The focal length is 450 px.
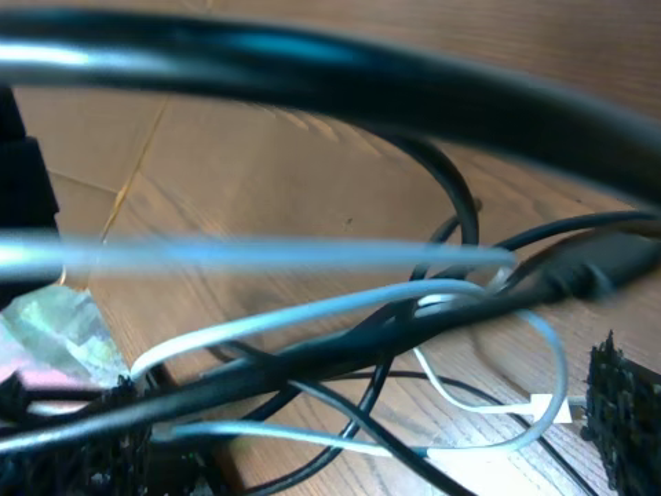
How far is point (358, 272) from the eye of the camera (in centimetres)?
43.6

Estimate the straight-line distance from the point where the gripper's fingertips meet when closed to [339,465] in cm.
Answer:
34.3

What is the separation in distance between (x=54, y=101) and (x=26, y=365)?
20.99 inches

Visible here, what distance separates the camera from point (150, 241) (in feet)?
2.495

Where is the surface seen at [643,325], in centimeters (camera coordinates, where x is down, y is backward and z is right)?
(4.8, -26.8, 19.5)

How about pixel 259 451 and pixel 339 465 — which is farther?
pixel 259 451

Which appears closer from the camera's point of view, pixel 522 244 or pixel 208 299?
pixel 522 244

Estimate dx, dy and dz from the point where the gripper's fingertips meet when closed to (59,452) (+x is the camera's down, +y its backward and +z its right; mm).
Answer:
(-1, 22, -47)

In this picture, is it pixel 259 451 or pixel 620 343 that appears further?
pixel 259 451

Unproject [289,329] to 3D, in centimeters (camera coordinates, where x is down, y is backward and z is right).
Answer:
(8.9, -48.8, -4.4)

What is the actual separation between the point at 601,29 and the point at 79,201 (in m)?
0.862

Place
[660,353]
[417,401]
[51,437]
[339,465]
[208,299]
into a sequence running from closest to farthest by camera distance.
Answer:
[51,437]
[660,353]
[417,401]
[339,465]
[208,299]

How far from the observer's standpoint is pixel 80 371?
100.4cm

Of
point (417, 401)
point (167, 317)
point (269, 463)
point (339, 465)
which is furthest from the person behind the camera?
point (167, 317)

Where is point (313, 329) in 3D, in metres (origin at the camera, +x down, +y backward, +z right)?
(0.085, -0.466, -0.017)

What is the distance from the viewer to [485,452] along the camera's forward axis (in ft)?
1.033

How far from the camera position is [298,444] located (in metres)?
0.437

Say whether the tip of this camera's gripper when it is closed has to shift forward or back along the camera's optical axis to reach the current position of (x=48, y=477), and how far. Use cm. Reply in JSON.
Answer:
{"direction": "back", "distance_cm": 2.4}

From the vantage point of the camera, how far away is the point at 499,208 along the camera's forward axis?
0.352 metres

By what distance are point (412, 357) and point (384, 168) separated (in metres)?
0.186

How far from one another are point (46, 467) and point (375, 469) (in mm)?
349

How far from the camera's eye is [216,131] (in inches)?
27.60

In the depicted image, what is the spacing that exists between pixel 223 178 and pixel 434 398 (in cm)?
44.0

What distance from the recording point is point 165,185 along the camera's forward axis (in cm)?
77.6

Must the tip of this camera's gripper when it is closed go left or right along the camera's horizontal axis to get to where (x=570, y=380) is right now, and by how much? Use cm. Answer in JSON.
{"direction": "right", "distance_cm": 15.6}

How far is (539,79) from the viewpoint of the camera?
1.166 ft

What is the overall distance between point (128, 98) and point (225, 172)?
0.326 m
